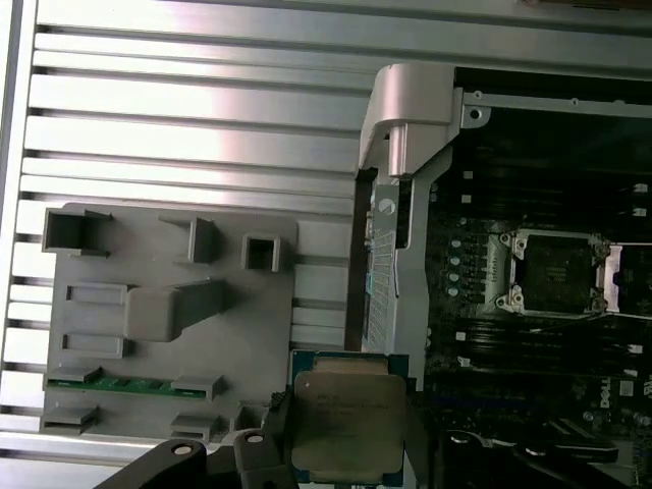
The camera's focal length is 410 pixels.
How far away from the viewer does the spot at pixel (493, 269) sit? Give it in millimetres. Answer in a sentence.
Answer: Measured from the camera, the spot at pixel (493, 269) is 349 mm away.
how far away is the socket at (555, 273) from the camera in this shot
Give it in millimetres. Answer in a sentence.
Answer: Along the camera's viewing axis, the socket at (555, 273) is 348 mm out.
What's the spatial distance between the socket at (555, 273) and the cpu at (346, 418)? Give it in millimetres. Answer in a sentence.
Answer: In the real scene, the socket at (555, 273) and the cpu at (346, 418) are separated by 278 mm, point to point.
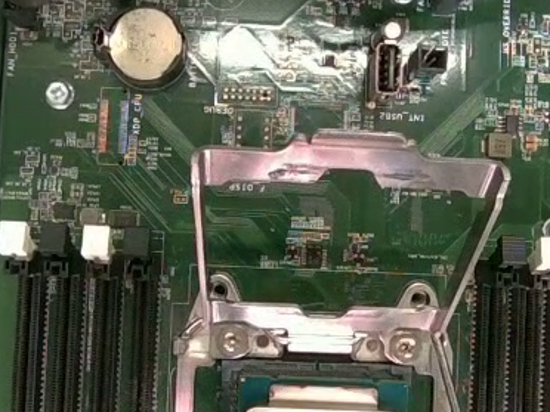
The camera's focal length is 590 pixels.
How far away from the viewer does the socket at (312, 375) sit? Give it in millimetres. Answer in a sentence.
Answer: Measured from the camera, the socket at (312, 375) is 155 mm away.
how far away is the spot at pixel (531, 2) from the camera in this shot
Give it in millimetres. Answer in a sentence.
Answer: Along the camera's viewing axis, the spot at pixel (531, 2) is 168 mm out.
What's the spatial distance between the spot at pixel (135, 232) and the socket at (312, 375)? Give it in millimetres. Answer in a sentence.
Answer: In the real scene, the spot at pixel (135, 232) and the socket at (312, 375) are separated by 59 mm, point to point.
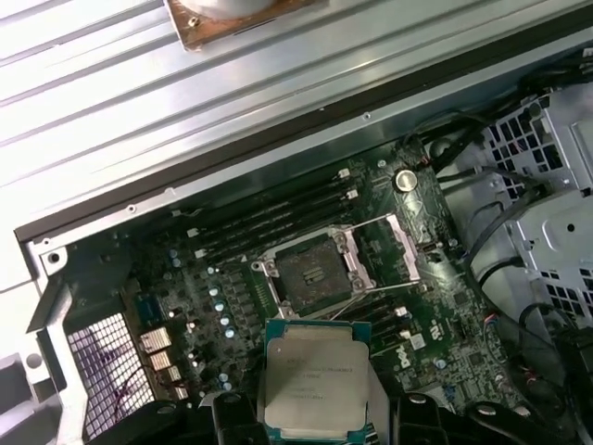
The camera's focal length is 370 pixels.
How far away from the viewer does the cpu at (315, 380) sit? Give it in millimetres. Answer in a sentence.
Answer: Measured from the camera, the cpu at (315, 380) is 151 mm away.
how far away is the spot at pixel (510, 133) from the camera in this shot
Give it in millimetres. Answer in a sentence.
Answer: Along the camera's viewing axis, the spot at pixel (510, 133) is 320 mm out.
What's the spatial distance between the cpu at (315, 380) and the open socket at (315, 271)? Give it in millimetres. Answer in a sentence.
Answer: In the real scene, the cpu at (315, 380) and the open socket at (315, 271) are separated by 195 mm, point to point.
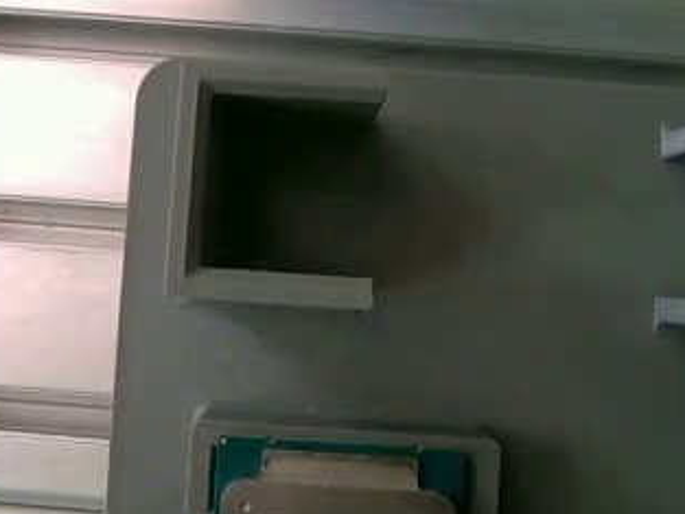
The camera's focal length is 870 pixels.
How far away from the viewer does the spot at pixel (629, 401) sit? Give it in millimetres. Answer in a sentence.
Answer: Measured from the camera, the spot at pixel (629, 401) is 180 mm away.
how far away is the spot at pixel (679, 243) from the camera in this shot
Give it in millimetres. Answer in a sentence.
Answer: Along the camera's viewing axis, the spot at pixel (679, 243) is 181 mm out.
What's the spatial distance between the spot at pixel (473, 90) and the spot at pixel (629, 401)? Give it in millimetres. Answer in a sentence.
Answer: In the real scene, the spot at pixel (473, 90) and the spot at pixel (629, 401) are separated by 70 mm, point to point.
